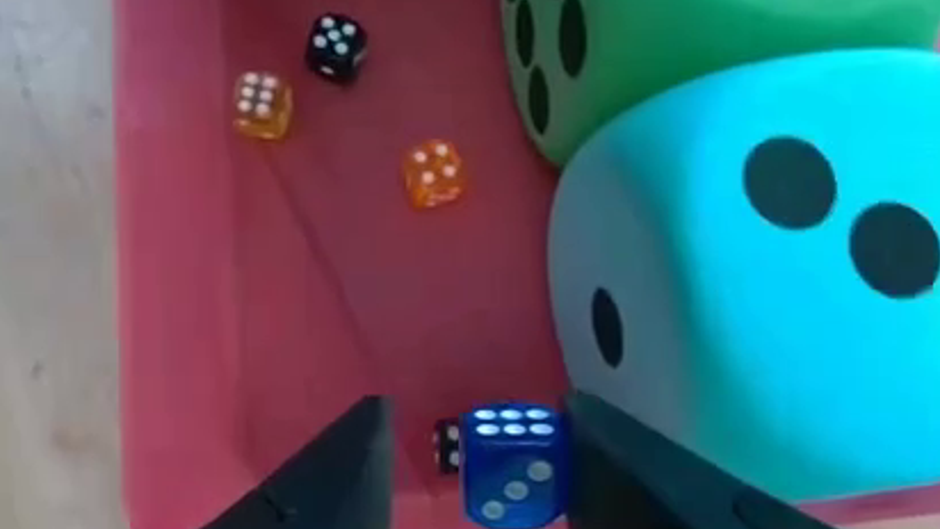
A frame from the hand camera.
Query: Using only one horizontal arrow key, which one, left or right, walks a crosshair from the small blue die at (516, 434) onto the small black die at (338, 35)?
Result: left
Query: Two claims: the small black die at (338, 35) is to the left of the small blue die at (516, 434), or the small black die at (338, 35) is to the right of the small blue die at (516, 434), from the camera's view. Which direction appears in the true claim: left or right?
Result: left
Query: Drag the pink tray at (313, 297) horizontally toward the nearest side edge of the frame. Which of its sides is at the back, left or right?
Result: right
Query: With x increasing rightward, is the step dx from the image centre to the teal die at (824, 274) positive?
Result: yes
